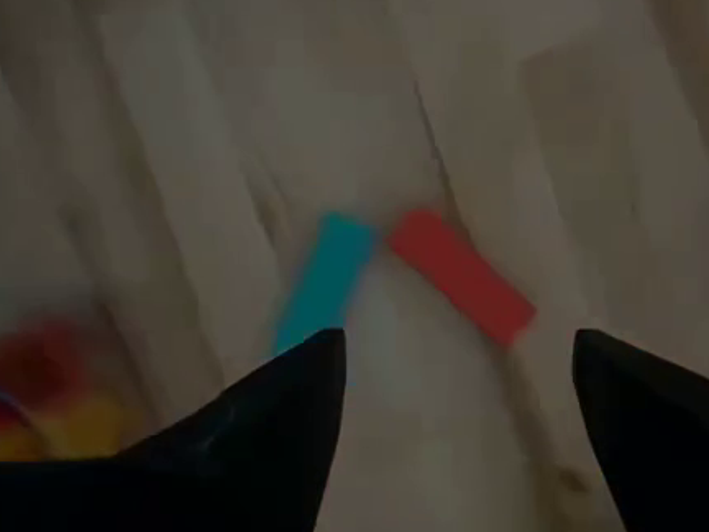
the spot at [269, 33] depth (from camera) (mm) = 254
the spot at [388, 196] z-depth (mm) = 257
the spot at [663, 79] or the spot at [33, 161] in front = spot at [663, 79]
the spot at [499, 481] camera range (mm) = 269
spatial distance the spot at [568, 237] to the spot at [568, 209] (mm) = 13
